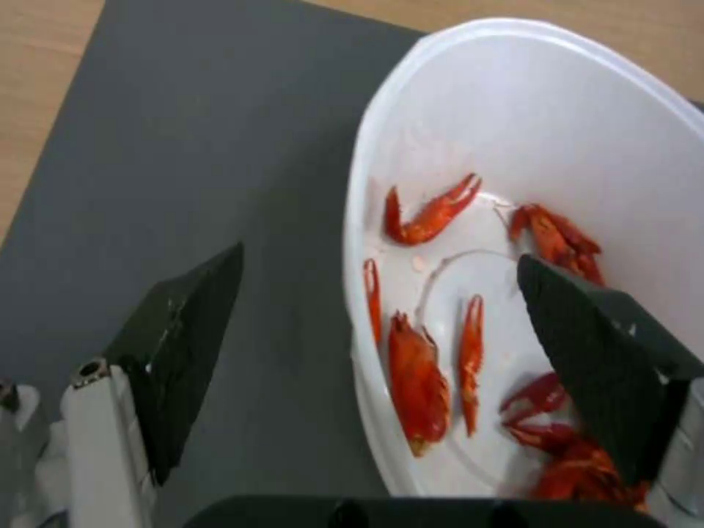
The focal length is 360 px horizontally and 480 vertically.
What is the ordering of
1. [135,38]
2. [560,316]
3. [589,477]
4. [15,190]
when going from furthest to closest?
[135,38], [15,190], [589,477], [560,316]

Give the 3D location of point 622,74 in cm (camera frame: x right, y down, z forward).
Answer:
(14.8, -7.8, 19.4)

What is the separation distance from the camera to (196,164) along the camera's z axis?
0.24 metres

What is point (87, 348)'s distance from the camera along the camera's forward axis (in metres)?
0.18

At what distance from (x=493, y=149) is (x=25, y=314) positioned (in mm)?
274

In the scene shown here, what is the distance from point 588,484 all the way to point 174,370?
0.19 metres

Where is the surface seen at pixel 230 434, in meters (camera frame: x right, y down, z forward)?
(-0.064, 0.068, 0.187)

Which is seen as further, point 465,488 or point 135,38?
point 135,38

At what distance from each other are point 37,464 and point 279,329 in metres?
0.14

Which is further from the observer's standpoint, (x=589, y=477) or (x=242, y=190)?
(x=242, y=190)

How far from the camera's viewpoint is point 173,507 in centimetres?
17.1

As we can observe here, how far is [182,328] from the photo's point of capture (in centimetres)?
8.8

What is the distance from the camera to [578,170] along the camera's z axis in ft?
0.72

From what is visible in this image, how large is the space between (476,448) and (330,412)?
0.272ft

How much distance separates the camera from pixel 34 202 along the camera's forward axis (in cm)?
20.6

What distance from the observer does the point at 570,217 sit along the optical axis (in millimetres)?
232

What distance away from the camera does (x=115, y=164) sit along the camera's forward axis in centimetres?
22.6

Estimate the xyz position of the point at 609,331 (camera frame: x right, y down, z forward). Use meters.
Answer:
(0.062, 0.012, 0.085)

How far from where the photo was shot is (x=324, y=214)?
0.25 meters

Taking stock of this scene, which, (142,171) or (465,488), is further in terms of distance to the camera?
(142,171)

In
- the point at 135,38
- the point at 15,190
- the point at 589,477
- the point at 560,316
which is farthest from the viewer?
the point at 135,38

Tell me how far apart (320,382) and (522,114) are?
169 millimetres

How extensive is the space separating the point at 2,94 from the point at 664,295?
16.57 inches
